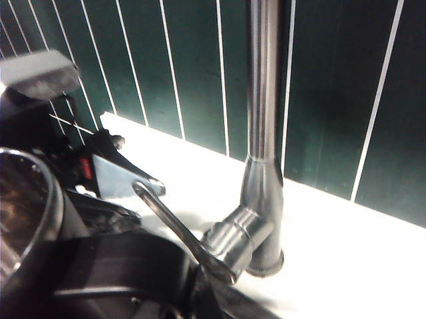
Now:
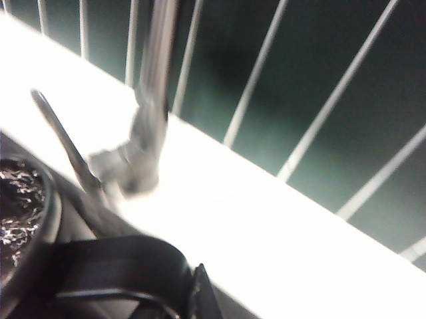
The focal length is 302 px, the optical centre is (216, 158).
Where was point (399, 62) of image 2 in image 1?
out of view
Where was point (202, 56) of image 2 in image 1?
[303, 106]
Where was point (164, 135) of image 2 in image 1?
[281, 200]
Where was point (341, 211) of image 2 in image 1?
out of view
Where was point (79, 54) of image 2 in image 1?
[180, 137]
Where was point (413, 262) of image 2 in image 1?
out of view
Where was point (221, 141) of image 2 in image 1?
[345, 192]
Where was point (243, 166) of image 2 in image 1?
[381, 218]
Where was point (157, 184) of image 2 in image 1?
[281, 254]
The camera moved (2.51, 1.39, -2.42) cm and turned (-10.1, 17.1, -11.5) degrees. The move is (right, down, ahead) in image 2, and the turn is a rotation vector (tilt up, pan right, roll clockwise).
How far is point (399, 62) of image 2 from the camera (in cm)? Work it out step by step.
Match in image 1: out of view, so can't triangulate
Depth by eye ≈ 23.3 cm
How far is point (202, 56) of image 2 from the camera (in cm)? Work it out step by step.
Match in image 1: (303, 106)
Lens distortion: small
Without the rotation = (303, 106) rotated by (10.1, -17.1, 11.5) degrees = (226, 62)
Shift in x = 226 - 202 = 24 px
Pixels from centre = 226 - 216 = 10 px
Depth = (focal length * move right - pixels from centre * move ahead) / shift = (302 * 2.51 - 10 * (-2.42)) / 24 = (758.02 - (-24.2)) / 24 = 782.22 / 24 = 32.6 cm
